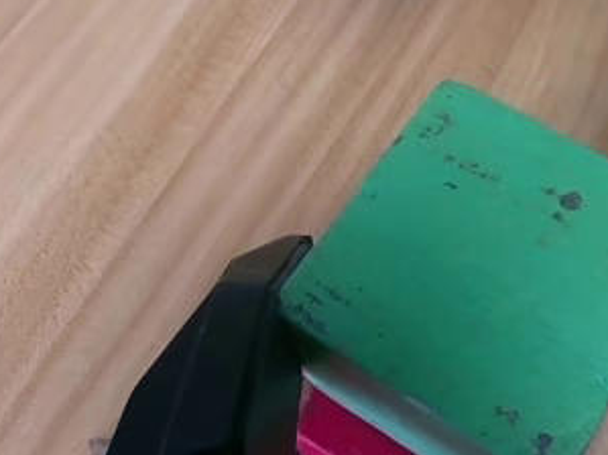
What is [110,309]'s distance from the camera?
0.191m

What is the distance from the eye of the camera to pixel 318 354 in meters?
0.099

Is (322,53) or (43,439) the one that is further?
(322,53)

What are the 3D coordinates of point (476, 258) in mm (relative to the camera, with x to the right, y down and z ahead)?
(21, 4, 96)

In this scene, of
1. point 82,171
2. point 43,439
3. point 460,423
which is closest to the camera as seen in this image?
point 460,423

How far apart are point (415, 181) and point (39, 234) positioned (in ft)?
0.409

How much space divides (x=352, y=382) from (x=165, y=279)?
0.102m

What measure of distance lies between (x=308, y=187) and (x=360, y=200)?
0.319ft

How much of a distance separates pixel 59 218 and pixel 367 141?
7.6 centimetres

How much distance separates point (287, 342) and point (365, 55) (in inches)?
5.11

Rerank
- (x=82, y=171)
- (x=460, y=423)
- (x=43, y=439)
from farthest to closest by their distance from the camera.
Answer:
(x=82, y=171), (x=43, y=439), (x=460, y=423)

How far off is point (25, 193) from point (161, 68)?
0.047 m

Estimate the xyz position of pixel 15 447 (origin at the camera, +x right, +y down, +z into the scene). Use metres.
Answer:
(-0.060, 0.047, 0.180)

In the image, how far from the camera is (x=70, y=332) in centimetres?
19.0

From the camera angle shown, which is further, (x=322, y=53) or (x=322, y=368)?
(x=322, y=53)

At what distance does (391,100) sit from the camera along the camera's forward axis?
0.208m

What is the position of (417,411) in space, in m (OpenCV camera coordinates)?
(0.013, 0.021, 0.091)

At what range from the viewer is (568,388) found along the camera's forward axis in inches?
3.42

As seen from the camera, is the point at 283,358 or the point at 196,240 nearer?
the point at 283,358

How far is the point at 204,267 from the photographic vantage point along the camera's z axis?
0.193m

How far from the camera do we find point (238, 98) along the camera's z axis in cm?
21.2

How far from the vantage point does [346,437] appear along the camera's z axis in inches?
5.22

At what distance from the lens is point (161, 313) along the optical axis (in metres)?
0.189
